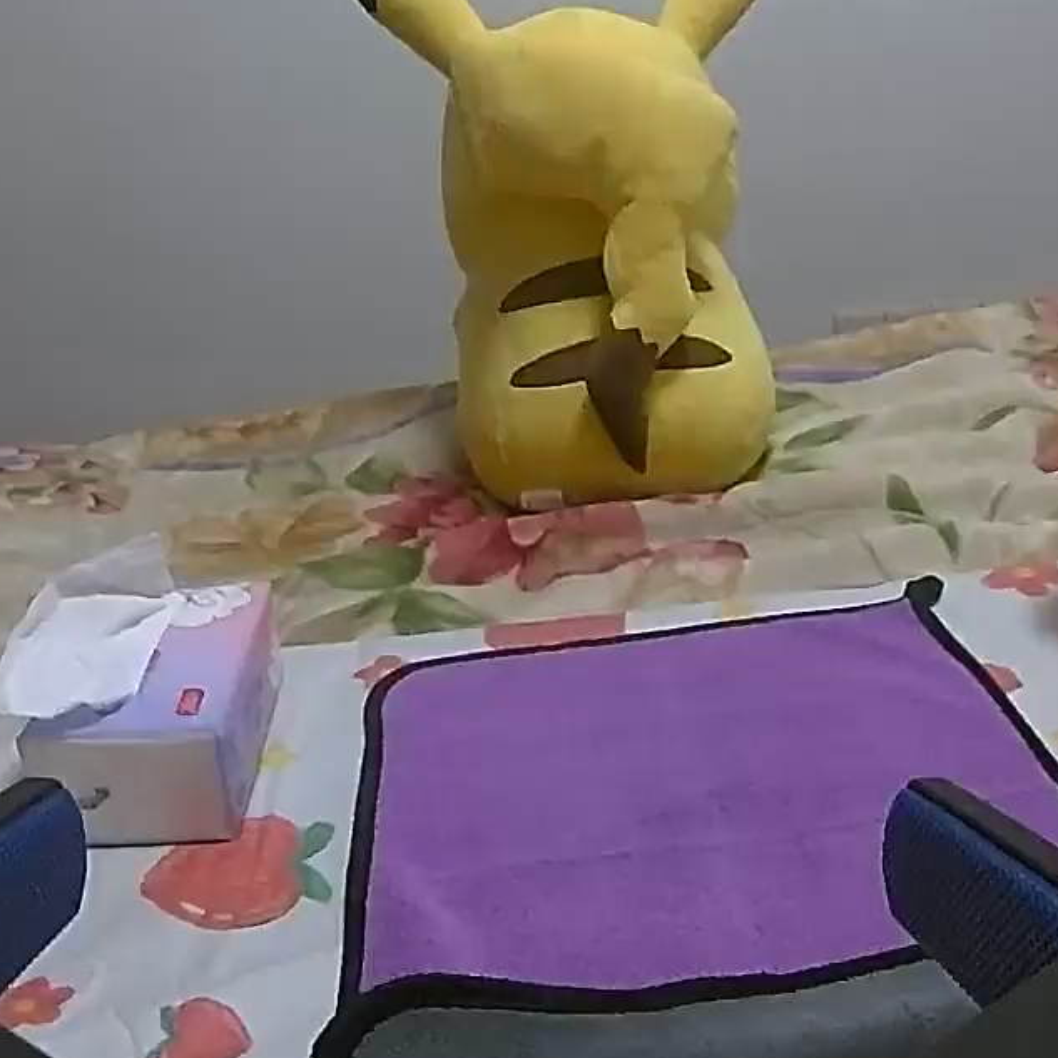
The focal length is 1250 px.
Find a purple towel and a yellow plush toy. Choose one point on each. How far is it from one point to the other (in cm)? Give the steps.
Purple towel: pixel (644, 811), depth ≈ 49.1 cm
Yellow plush toy: pixel (615, 366), depth ≈ 82.5 cm
Gap across the image ≈ 21.6 cm
Depth gap = 82.5 - 49.1 = 33.4 cm
Distance = √(gap across the image² + depth gap²) = √(21.6² + 33.4²) = 39.8 cm
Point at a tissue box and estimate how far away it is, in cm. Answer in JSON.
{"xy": [161, 766], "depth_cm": 49.3}
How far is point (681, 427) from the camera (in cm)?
85.3
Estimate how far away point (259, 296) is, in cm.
185.1
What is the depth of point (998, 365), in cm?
106.0
